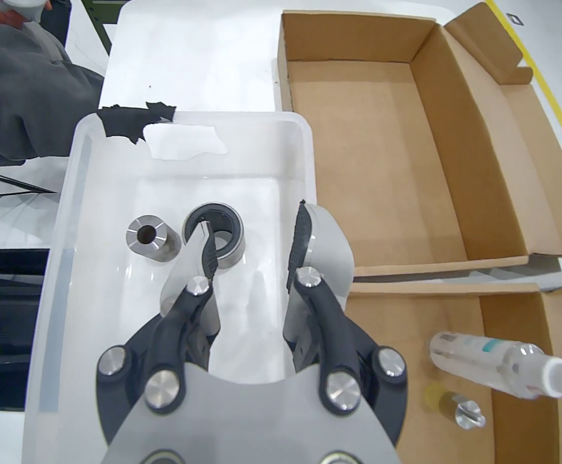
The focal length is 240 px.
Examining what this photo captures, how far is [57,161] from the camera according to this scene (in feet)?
2.81

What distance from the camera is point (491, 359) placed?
7.35 inches

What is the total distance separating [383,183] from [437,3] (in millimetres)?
2038

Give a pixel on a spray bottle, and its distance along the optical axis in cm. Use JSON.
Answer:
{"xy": [483, 365], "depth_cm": 19.1}

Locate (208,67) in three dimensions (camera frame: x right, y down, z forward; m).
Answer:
(-0.105, -0.238, 0.328)

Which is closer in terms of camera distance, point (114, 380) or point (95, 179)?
point (114, 380)

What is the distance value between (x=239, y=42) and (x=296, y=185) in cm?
28.5

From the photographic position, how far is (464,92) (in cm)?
27.7

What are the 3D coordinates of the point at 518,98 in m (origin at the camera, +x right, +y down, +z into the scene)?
(0.410, -0.228, 0.393)

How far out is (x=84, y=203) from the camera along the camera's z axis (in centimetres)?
18.7

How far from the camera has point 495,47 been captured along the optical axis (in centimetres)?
33.6

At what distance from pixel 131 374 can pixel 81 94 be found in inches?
18.15

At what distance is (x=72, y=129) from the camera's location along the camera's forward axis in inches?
13.56

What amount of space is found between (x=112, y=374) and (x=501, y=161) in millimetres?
358

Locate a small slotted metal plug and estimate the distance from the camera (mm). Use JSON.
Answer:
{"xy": [468, 413], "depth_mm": 201}

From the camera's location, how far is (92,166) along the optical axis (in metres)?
0.20

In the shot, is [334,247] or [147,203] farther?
[147,203]

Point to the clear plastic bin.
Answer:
(65, 230)

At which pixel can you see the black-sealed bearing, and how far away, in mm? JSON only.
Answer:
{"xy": [226, 217], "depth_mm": 206}

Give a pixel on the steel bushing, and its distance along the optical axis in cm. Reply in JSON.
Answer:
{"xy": [150, 240], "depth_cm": 22.3}

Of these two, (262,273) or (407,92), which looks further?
(407,92)

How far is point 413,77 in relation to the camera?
35.1 centimetres
